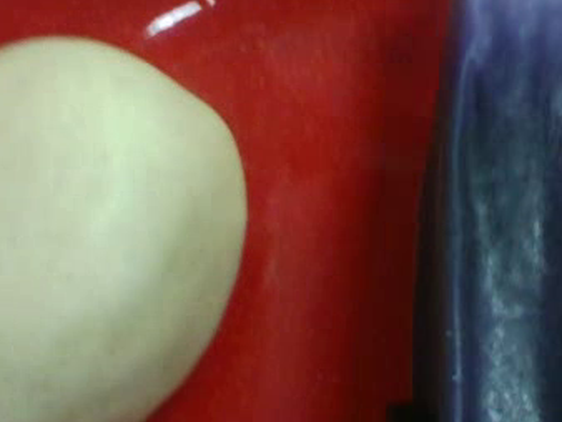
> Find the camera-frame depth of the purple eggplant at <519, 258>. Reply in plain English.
Close to 16.6 centimetres.
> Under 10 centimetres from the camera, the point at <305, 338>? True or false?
False
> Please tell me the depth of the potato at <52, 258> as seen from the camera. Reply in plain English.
19.0 centimetres.
